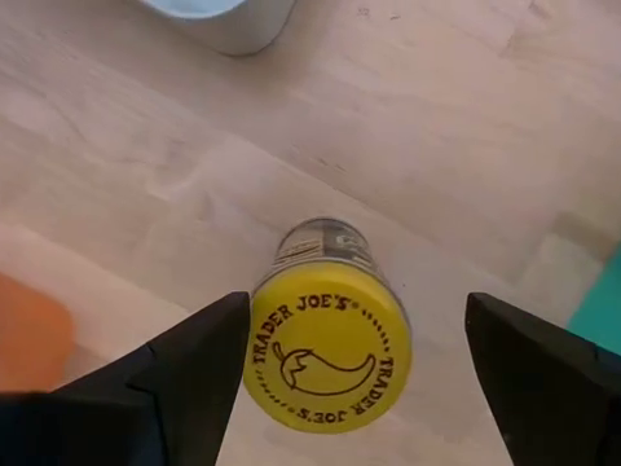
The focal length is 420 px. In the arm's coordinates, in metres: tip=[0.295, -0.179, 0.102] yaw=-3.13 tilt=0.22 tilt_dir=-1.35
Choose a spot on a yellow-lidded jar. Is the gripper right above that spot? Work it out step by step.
Yellow-lidded jar: at (326, 342)
Spot straight below the gripper: (359, 306)
Offset right in the picture ≈ -0.009 m
Offset up in the picture ≈ -0.010 m
Picture right, in the arm's axes = (cos(yaw), sin(yaw)) = (cos(-3.13), sin(-3.13)) = (-1.000, -0.012)
Picture up, in the arm's axes = (-sin(yaw), cos(yaw)) = (0.012, -1.000)
Move = offset right × picture right + offset up × picture up = -0.009 × (-1.000, -0.012) + (-0.010) × (0.012, -1.000) = (0.009, 0.010) m
Goal = tip + move = (0.295, -0.179) + (0.009, 0.010) = (0.304, -0.169) m
Length of the move = √(0.009² + 0.010²) = 0.013 m
Lined up (within 0.02 m)? 0.013 < 0.02, so yes
